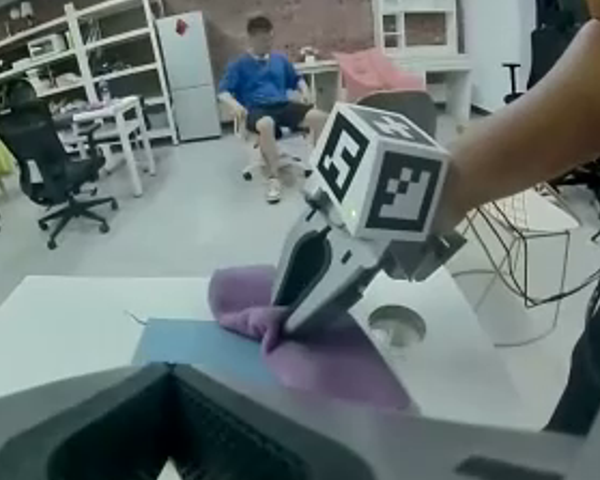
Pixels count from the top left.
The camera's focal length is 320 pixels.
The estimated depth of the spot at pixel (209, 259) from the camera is 177.2 cm.
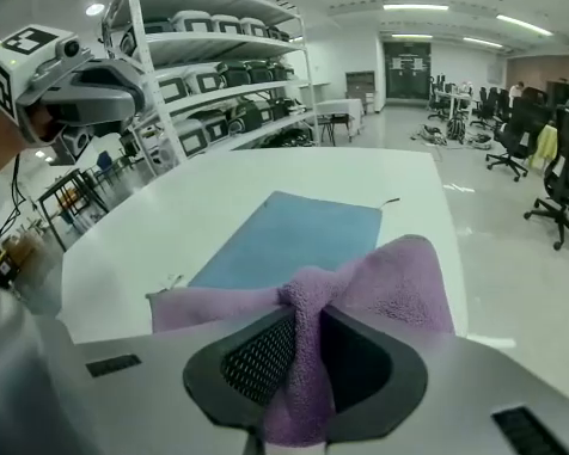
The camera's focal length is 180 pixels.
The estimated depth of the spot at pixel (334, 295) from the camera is 10.6 cm.
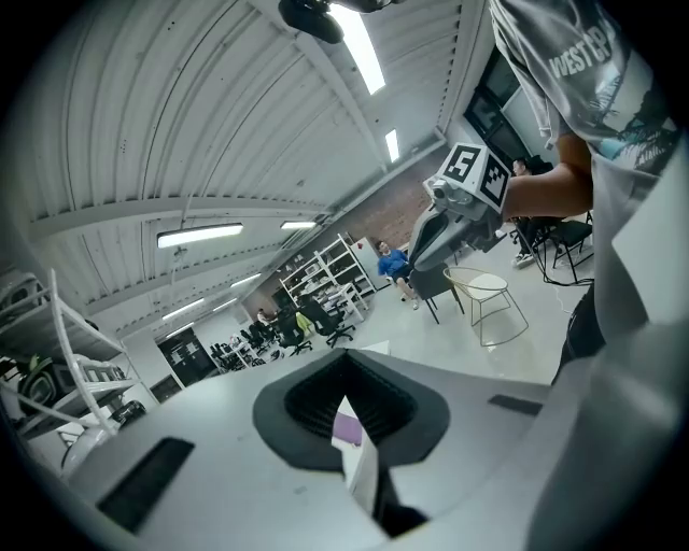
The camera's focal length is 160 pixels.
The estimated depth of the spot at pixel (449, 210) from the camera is 21.1 cm.
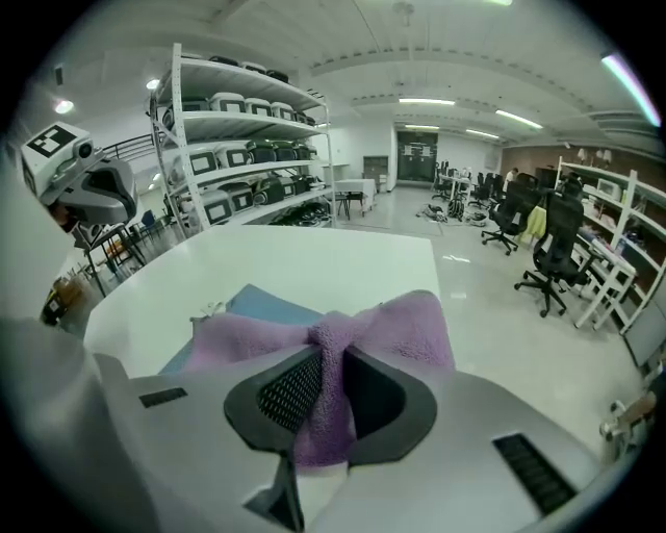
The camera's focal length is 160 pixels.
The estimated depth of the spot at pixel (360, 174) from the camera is 501.0 cm.
